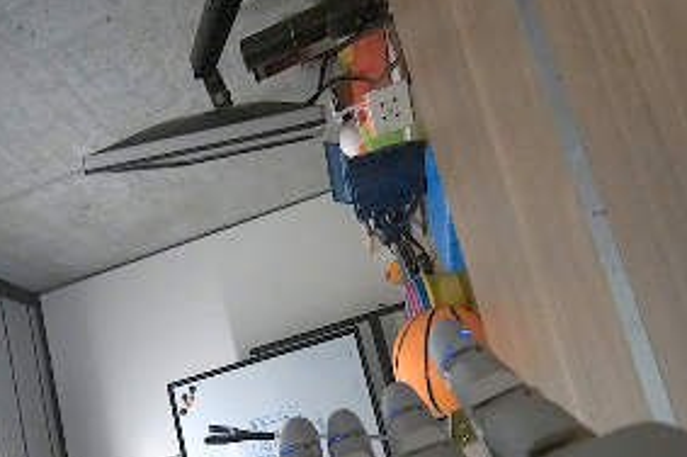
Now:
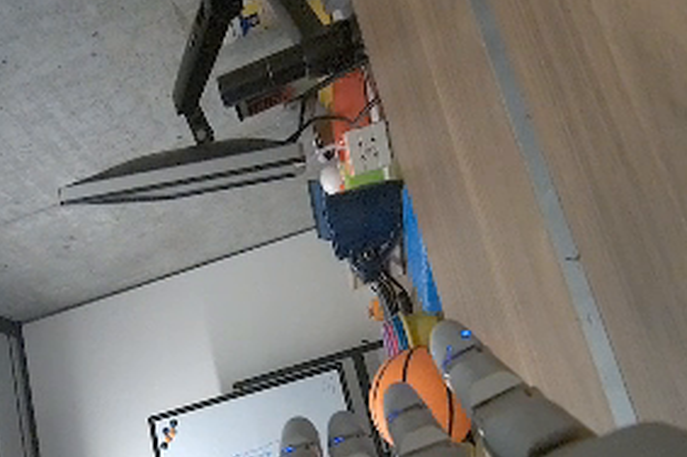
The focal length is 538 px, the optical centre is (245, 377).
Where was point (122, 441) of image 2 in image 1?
[142, 407]
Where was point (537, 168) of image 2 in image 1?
[566, 127]
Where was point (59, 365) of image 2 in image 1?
[78, 335]
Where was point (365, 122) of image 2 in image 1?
[387, 83]
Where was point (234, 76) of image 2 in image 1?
[255, 39]
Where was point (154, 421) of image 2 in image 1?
[173, 388]
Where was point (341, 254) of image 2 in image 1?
[362, 216]
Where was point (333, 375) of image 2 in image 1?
[350, 340]
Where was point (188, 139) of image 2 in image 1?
[205, 104]
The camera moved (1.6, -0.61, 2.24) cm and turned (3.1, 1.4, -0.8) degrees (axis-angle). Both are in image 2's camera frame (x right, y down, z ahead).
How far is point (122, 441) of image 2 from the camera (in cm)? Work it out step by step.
Same point in image 1: (142, 407)
Lens distortion: small
Corrected for the turn = (142, 407) rotated by (-3.1, -1.4, 0.8) degrees = (127, 435)
Disparity in y = 435 - 441 = -6 px, too small to triangulate
Estimated depth ≈ 239.2 cm
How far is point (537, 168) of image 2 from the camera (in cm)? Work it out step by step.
Same point in image 1: (566, 127)
Lens distortion: small, but non-square pixels can throw off triangulation
Estimated depth ≈ 24.7 cm
